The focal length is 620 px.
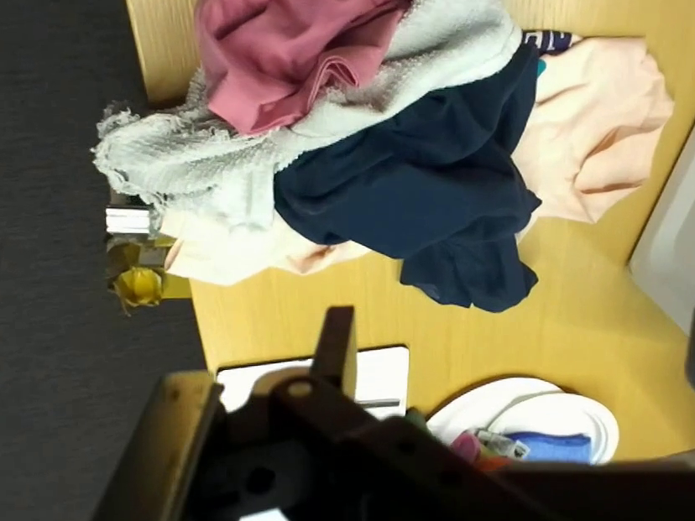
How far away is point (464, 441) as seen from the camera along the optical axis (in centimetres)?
73.6

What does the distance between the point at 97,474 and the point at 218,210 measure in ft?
4.81

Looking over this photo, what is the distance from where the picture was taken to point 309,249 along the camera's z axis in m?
0.58

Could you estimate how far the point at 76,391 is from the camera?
5.185 feet

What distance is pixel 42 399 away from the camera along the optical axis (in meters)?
1.57

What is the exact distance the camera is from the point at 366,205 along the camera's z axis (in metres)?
0.47

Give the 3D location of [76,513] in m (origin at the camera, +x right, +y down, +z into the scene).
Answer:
(-0.732, 0.694, 1.776)

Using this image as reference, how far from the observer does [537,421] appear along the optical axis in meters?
0.74

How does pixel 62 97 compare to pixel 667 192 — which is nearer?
pixel 667 192

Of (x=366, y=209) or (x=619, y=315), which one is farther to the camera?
(x=619, y=315)

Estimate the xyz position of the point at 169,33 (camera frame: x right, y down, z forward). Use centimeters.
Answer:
(-13.5, -17.5, 49.3)

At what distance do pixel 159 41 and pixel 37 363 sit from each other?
124.4 cm

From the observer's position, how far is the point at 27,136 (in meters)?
1.28

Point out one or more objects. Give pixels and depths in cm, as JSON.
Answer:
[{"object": "table", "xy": [601, 333], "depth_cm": 70.7}, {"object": "white textured cloth", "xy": [467, 23], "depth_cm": 43.2}]

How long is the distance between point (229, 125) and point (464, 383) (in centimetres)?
41.7

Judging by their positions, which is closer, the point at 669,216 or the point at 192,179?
the point at 192,179

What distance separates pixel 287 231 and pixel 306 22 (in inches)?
7.55

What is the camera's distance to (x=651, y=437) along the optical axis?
2.687 feet
